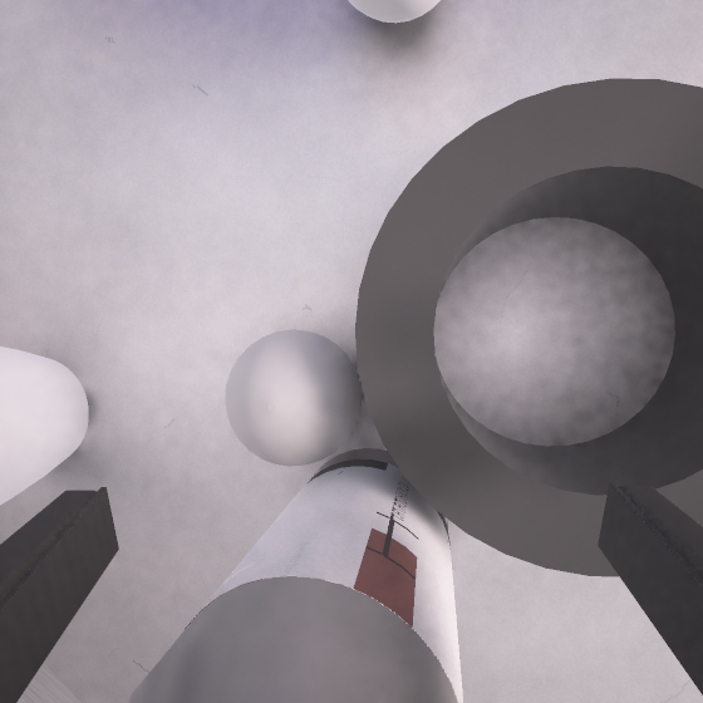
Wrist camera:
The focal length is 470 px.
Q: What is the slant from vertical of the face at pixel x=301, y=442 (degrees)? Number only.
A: 53
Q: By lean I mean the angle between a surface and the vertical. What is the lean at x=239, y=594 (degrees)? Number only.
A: 0
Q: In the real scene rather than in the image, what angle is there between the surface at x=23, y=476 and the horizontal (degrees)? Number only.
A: 81
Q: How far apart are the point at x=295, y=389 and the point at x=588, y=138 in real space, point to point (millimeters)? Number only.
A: 94
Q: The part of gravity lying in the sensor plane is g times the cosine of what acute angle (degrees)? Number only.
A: 80
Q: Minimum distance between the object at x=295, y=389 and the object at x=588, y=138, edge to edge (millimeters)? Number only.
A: 5
